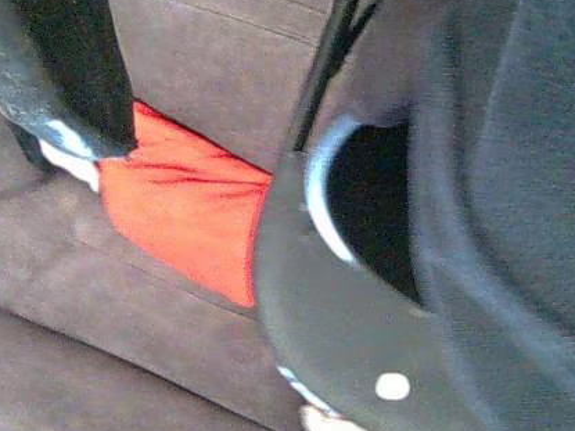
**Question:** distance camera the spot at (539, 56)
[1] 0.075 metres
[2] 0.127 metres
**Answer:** [1] 0.075 metres

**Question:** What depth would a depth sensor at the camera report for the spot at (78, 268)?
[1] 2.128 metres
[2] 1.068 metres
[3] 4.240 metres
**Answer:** [2] 1.068 metres

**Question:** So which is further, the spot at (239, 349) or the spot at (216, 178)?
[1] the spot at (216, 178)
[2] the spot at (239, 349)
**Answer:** [2] the spot at (239, 349)

